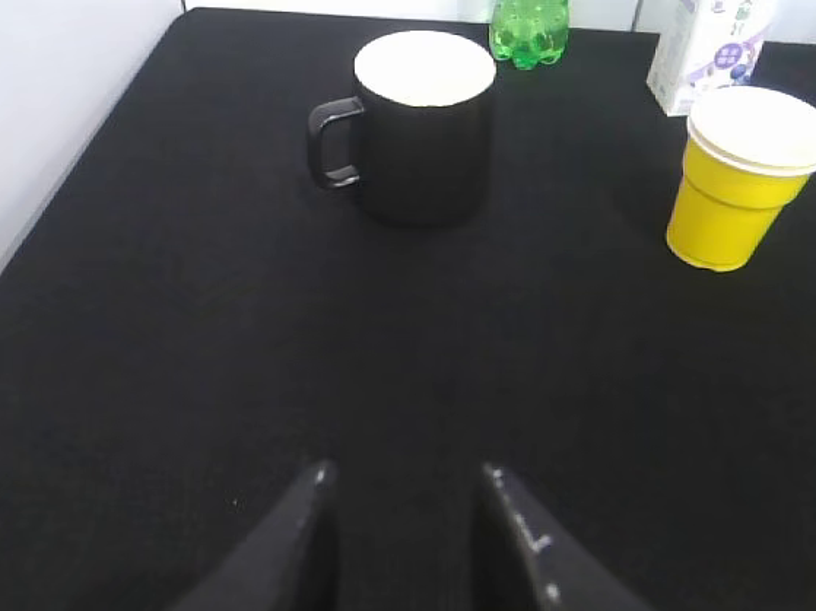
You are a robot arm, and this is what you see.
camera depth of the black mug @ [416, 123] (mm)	385
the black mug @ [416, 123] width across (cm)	10.4
